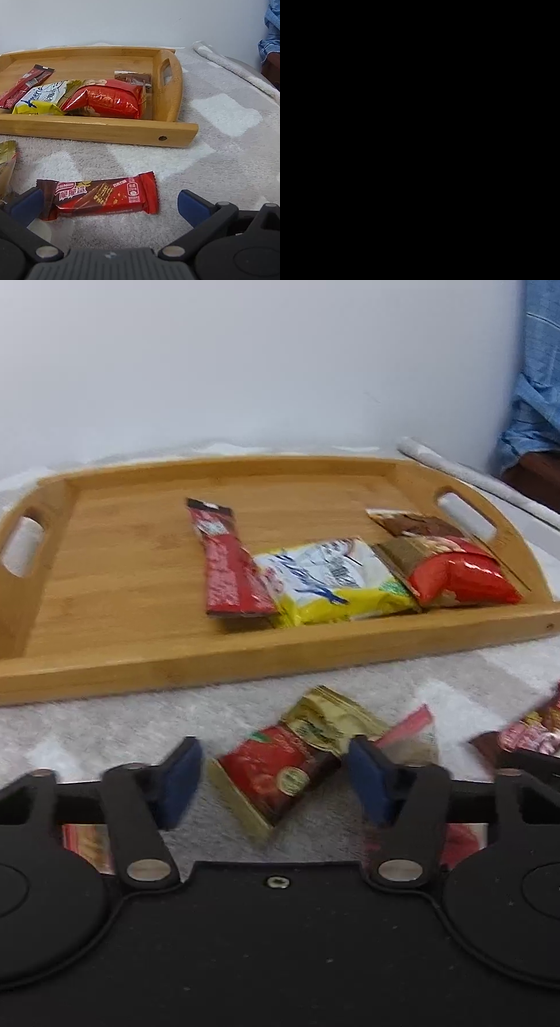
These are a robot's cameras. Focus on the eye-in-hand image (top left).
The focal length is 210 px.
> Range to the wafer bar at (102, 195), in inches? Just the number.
6.1
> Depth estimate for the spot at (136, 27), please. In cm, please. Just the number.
55.4
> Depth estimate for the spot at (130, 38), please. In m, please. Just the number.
0.575
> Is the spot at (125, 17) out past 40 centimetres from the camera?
yes
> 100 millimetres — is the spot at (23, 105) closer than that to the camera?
no
